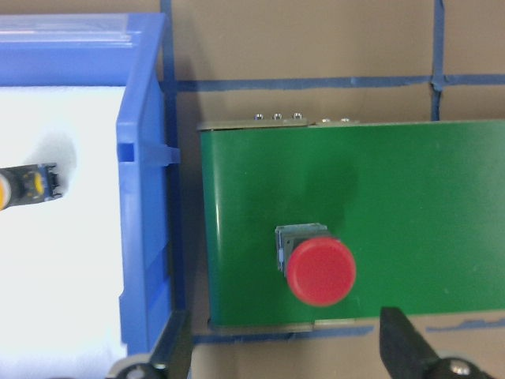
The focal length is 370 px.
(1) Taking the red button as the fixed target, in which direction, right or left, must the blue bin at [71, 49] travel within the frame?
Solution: right
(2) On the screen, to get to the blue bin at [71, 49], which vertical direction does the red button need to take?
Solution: up
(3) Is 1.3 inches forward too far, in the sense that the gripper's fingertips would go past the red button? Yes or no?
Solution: No
